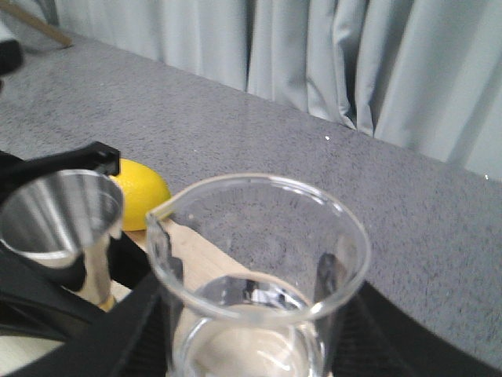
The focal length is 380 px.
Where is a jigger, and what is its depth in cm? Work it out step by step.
Pixel: (61, 219)
Edge pixels: (53, 281), (66, 170)
Span in the image = √((66 - 53)² + (281 - 170)²) = 112 px
True span ≈ 4.7 cm
Distance = focal length × true span / span in the image = 380 × 4.7 / 112 = 15.9 cm
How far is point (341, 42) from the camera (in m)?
0.507
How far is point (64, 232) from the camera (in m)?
0.172
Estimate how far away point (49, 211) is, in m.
0.168
